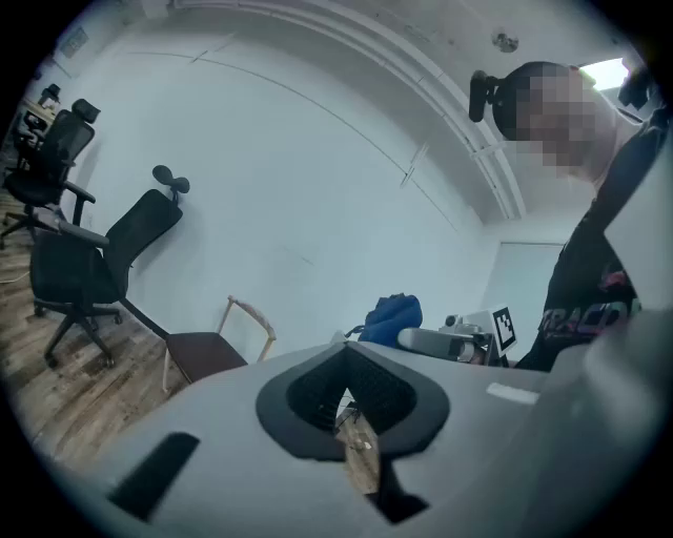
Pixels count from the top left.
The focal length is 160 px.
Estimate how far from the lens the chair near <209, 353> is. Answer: Somewhere near 610 mm.
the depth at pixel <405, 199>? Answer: Approximately 1213 mm.
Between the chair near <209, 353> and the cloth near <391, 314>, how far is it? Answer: My estimate is 925 mm.
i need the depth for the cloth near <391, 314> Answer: Maybe 171 mm.
